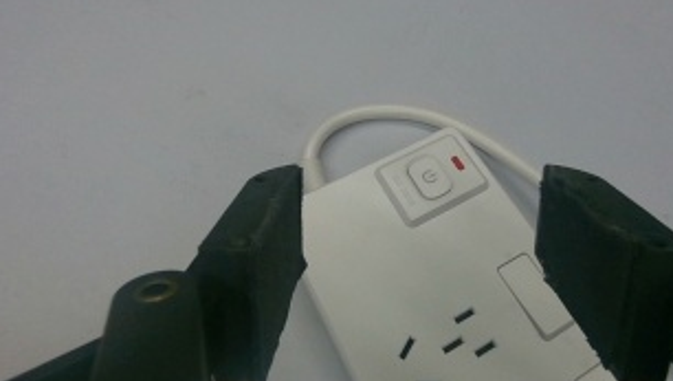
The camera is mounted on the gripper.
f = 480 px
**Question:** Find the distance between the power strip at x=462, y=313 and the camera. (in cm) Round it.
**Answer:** Looks like 17 cm.

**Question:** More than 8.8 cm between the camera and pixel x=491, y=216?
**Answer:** yes

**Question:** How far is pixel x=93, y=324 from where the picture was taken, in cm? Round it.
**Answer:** Approximately 20 cm.

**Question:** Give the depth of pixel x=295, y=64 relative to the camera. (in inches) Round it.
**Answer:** 10 in, roughly.

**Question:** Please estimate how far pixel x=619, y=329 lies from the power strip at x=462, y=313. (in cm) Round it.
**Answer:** Roughly 10 cm in a straight line.

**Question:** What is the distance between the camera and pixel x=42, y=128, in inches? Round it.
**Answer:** The camera is 10 in from pixel x=42, y=128.

